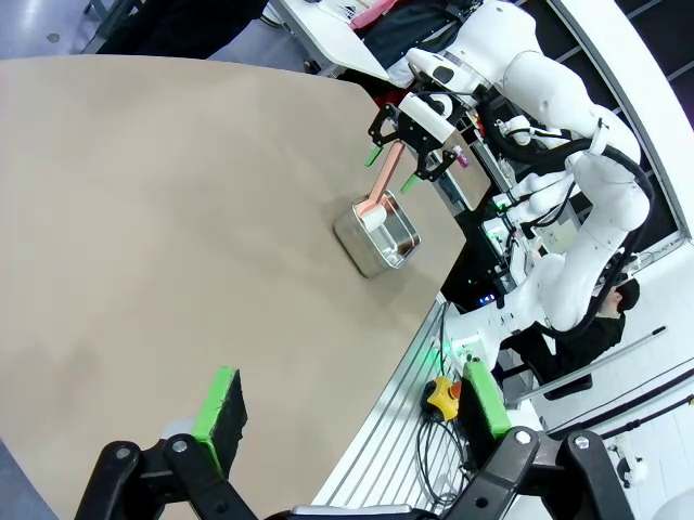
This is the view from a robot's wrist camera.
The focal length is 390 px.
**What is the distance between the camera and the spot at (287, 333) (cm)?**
Its depth is about 44.9 cm.

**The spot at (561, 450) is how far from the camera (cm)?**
It's roughly 9.4 cm from the lens.

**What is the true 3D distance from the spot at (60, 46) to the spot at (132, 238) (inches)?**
About 69.6 in, straight-line.

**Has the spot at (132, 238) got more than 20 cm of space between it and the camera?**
Yes

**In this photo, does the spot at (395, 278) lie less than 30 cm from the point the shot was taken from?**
No

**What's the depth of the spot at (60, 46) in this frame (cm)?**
About 127.0 cm.

